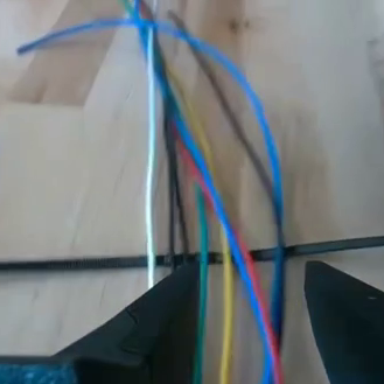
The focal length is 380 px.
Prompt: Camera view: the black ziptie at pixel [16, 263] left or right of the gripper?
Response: left

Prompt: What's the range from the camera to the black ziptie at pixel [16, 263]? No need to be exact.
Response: 0.15 meters

